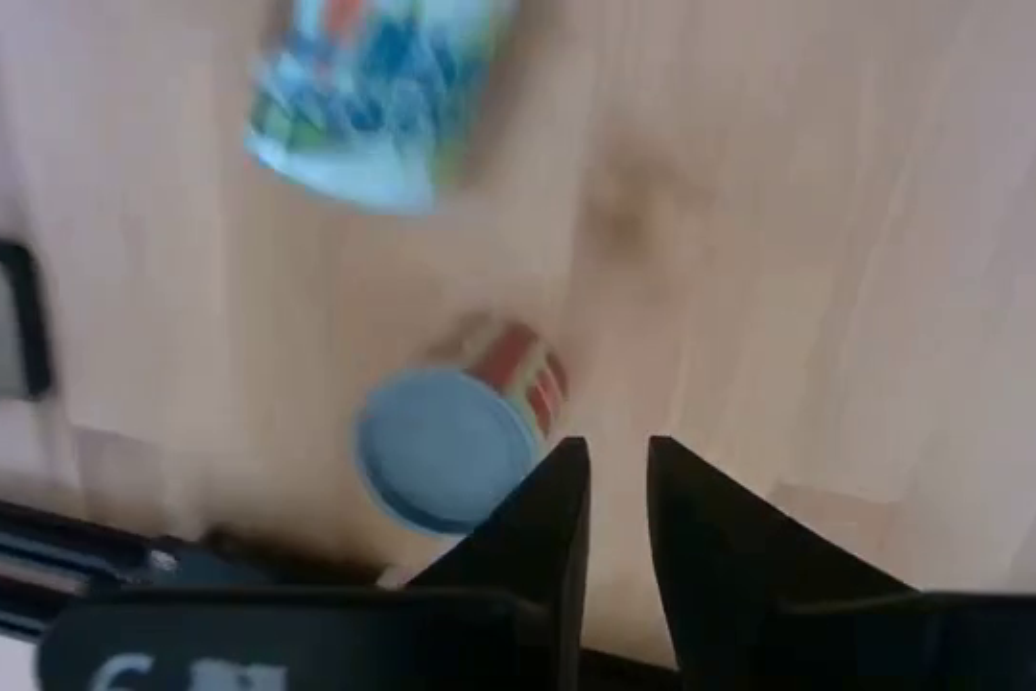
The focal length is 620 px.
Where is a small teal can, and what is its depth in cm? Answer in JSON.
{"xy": [373, 73], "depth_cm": 16.0}
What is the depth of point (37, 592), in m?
0.32
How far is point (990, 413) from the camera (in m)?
0.23
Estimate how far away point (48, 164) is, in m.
0.25
